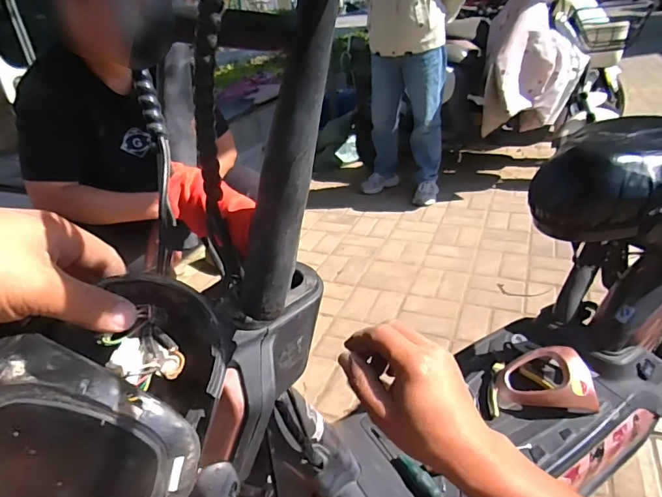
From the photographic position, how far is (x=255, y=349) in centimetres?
35.8

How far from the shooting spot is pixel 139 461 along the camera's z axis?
0.693 ft

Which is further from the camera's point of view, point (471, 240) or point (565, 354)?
point (471, 240)

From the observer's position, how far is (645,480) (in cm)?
91.0

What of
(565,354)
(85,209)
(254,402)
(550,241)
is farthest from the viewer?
(550,241)

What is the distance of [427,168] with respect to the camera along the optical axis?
2.123m

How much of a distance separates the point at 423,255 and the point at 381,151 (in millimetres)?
764

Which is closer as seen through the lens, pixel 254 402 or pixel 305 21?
pixel 305 21

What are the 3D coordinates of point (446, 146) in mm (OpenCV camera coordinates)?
(650, -576, 2471)

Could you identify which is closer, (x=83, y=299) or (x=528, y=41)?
(x=83, y=299)

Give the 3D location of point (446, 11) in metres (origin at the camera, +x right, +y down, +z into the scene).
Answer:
(0.475, -0.973, 1.798)

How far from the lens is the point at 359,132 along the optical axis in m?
2.463

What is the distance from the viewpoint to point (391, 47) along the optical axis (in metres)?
1.867

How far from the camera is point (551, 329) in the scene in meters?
0.808

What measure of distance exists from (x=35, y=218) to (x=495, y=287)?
1.482 m

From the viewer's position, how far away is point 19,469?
201 millimetres

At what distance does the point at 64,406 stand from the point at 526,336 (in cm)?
79.0

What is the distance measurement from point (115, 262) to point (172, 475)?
13.1cm

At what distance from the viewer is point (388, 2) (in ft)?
5.805

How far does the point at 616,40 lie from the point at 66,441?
2.406 m

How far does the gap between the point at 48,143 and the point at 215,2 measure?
3.325 feet

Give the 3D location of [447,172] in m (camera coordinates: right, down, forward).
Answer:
(0.659, -0.428, 2.467)

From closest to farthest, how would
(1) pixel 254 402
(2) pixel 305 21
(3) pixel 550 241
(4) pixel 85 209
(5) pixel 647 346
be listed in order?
(2) pixel 305 21
(1) pixel 254 402
(5) pixel 647 346
(4) pixel 85 209
(3) pixel 550 241
